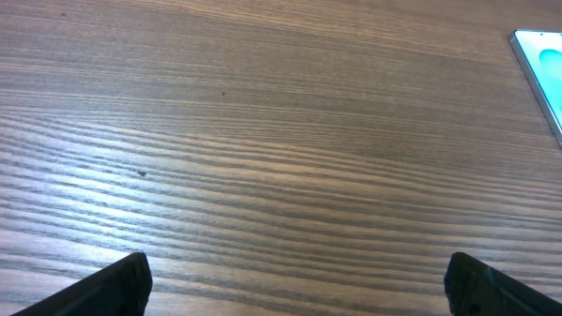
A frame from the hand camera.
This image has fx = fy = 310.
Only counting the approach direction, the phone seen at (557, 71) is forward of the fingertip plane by 0.238 m.
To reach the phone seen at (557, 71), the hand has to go right.
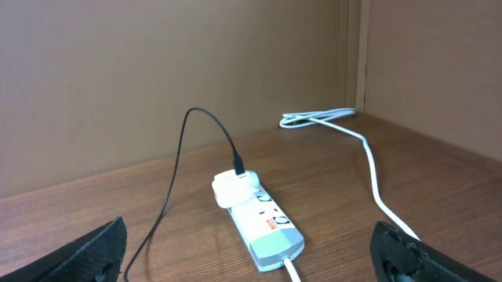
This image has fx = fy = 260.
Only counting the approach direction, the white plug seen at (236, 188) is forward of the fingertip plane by 0.233 m.
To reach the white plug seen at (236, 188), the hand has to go left.
